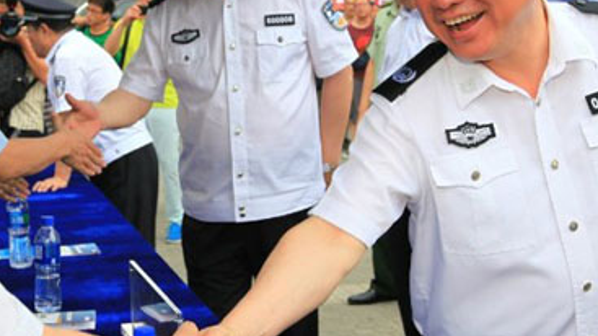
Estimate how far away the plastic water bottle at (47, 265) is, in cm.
325.2
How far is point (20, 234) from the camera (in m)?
3.60
